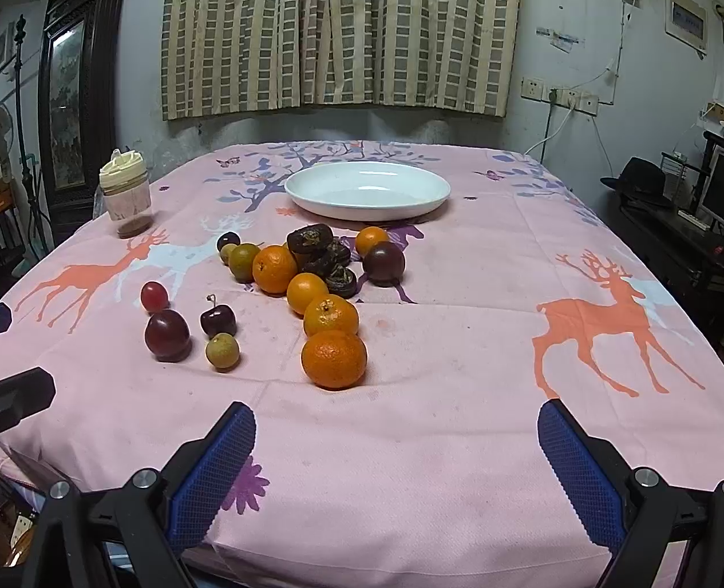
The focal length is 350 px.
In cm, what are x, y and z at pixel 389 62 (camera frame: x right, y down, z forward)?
(7.6, -82.4, 105.7)

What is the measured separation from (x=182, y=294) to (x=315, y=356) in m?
0.198

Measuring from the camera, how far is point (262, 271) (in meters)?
0.318

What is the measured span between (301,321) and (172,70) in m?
1.539

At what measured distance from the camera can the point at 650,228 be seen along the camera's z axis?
3.004ft

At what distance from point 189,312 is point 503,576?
324mm

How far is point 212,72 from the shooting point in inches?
45.37

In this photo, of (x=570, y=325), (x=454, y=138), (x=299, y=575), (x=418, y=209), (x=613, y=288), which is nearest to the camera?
(x=299, y=575)

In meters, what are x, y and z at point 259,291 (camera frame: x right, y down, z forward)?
(-0.101, -0.003, 0.337)

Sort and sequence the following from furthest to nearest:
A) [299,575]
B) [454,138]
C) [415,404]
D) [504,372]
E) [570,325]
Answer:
1. [454,138]
2. [570,325]
3. [504,372]
4. [415,404]
5. [299,575]

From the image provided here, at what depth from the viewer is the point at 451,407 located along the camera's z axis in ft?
0.706

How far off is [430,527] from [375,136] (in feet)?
4.558

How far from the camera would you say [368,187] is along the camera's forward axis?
597 millimetres

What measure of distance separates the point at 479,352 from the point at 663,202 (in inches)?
50.25

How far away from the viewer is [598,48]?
0.918 metres

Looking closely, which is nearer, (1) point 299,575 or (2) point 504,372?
(1) point 299,575

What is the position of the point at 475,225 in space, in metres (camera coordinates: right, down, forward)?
(0.157, -0.097, 0.465)

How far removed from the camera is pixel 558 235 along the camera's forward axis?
17.15 inches

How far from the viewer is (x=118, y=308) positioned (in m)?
0.314

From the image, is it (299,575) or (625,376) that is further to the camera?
(625,376)

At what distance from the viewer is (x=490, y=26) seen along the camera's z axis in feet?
3.004

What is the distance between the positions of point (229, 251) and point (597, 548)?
1.362 ft

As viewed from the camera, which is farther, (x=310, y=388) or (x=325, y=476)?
(x=310, y=388)
